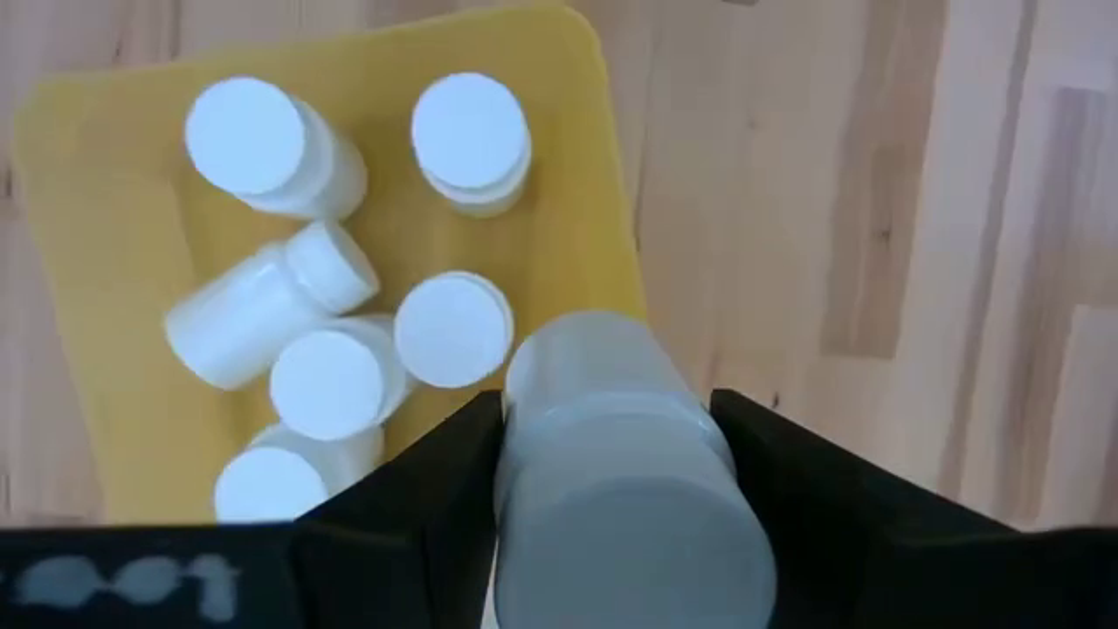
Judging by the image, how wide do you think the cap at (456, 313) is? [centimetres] 3.7 centimetres
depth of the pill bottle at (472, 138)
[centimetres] 17.7 centimetres
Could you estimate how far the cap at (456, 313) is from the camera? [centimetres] 18.1 centimetres
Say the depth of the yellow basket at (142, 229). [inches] 9.4 inches
